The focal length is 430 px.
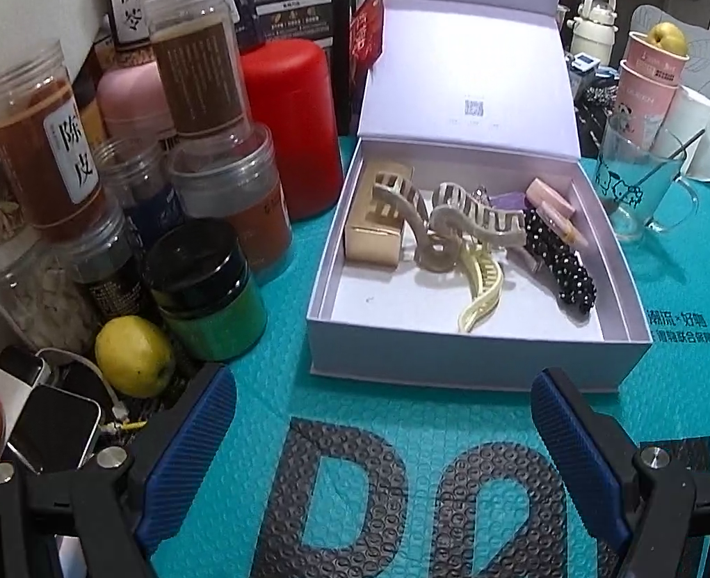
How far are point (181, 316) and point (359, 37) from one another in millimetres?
375

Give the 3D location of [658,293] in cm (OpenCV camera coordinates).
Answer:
(27.8, 1.0, 32.1)

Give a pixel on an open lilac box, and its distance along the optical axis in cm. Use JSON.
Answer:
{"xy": [478, 358], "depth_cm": 24.9}

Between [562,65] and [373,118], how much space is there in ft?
0.757

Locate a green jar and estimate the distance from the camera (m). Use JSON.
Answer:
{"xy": [207, 296], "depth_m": 0.252}

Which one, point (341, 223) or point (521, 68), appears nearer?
point (341, 223)

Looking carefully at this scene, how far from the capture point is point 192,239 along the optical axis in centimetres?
27.0

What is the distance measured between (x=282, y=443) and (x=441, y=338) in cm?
11.8

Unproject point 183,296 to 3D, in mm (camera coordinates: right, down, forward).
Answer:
(-105, 6, 246)

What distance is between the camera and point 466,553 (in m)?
0.202

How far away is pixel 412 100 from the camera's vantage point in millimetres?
391

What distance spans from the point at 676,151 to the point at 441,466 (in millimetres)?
350

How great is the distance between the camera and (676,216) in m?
0.390

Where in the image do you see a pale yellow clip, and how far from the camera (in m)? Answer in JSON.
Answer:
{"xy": [482, 296], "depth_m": 0.296}

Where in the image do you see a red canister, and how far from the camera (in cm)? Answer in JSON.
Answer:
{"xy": [283, 128], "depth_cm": 32.5}

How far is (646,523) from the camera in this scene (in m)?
0.052

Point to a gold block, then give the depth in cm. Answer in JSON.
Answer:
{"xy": [373, 234], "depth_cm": 32.5}

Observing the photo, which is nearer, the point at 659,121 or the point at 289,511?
the point at 289,511

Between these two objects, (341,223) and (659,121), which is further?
(659,121)

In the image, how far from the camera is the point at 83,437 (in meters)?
0.215

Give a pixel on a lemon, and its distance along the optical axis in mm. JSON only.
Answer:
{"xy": [134, 354], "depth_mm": 248}

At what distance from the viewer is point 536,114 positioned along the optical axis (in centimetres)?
37.7

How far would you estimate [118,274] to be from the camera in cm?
26.0
